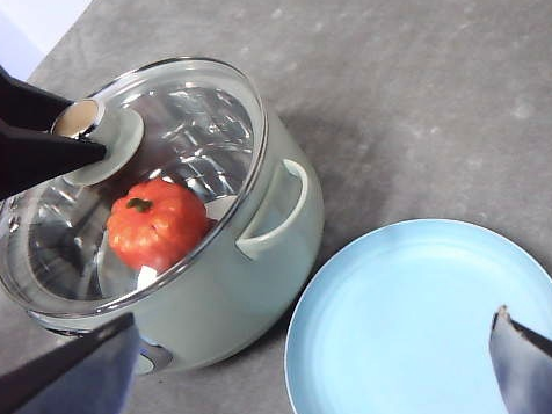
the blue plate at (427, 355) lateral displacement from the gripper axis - 8.1 cm right
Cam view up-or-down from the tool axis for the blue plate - down
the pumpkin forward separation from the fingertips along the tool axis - 26.1 cm
